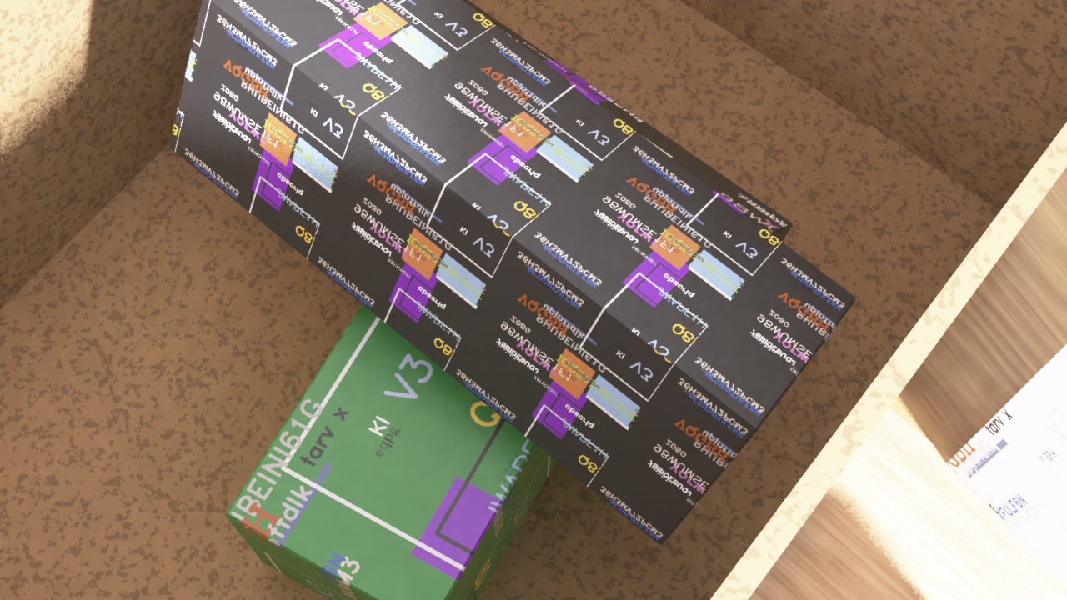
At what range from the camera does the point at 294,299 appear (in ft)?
1.841

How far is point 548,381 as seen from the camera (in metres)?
0.425

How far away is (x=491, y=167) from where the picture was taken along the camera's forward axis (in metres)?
0.417

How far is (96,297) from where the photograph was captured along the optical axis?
56.1 centimetres

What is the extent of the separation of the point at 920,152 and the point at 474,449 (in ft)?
0.792

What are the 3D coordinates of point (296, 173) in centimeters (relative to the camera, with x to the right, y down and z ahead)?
(-7.3, -3.9, 44.0)

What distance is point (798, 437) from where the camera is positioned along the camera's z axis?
541 mm

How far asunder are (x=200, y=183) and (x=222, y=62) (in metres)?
0.156

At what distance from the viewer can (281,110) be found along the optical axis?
1.406 ft

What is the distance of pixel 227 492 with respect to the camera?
53.1 cm

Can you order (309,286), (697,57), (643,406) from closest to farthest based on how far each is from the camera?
(643,406), (309,286), (697,57)

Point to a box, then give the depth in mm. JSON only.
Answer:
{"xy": [509, 234], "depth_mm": 403}

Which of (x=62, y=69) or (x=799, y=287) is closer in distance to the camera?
(x=799, y=287)

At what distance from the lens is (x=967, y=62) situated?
0.521 meters

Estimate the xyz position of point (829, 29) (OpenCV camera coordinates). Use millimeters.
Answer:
(117, -107, 561)

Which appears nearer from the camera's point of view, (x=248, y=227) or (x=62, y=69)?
(x=62, y=69)

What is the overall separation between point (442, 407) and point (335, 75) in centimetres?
11.6

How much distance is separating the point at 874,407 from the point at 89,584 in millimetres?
321
